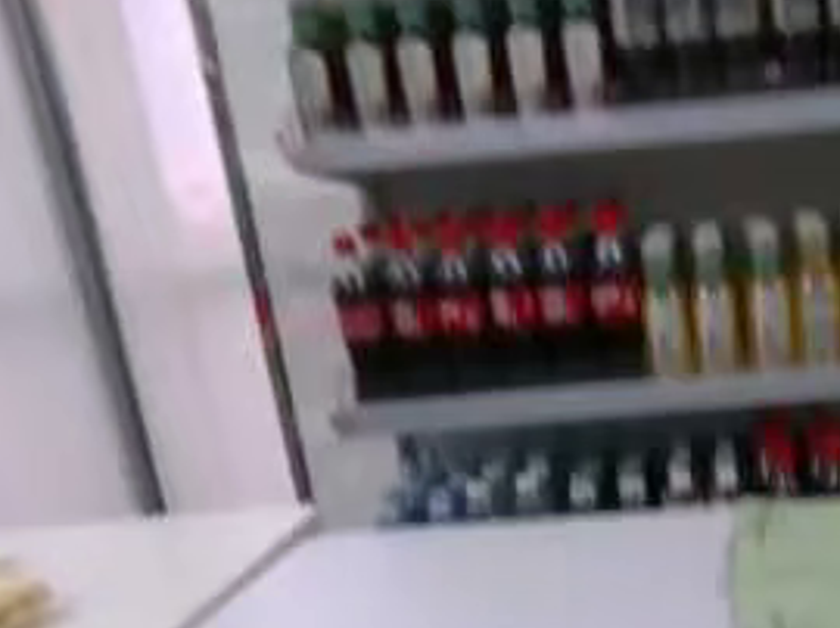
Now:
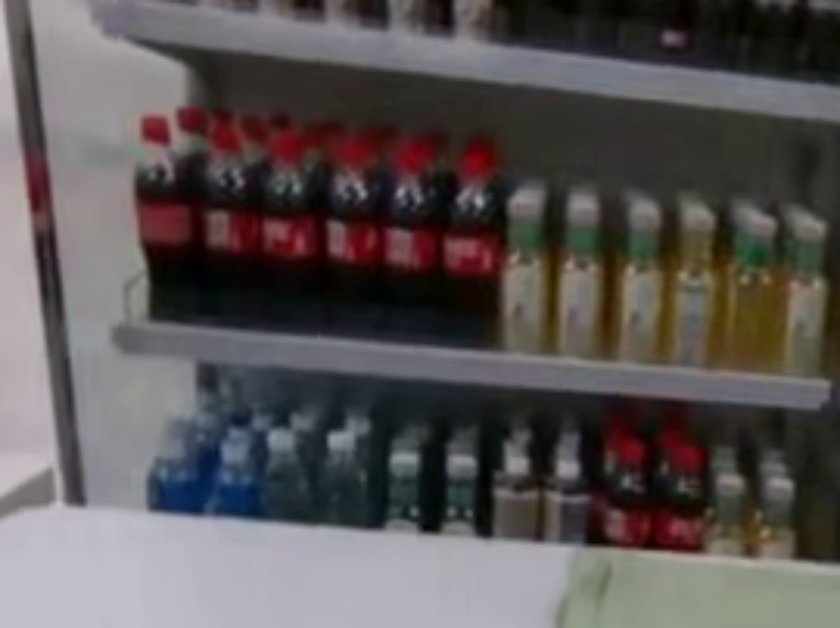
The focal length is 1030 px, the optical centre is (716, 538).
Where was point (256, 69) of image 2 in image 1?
[416, 178]
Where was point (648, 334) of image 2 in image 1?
[782, 343]
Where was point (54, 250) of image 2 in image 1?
[281, 359]
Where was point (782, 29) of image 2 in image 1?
out of view
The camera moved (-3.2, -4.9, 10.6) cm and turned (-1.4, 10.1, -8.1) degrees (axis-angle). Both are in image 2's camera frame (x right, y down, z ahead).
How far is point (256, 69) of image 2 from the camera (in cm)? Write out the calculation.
In image 1: (416, 178)
Lens distortion: small
Corrected for the turn = (416, 178) rotated by (1.4, -10.1, 8.1) degrees = (264, 69)
Shift in x = 264 - 256 = 8 px, too small to triangulate
Depth by eye ~ 147.5 cm
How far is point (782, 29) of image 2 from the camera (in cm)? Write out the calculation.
In image 1: out of view, so can't triangulate
Depth by eye ~ 129.3 cm
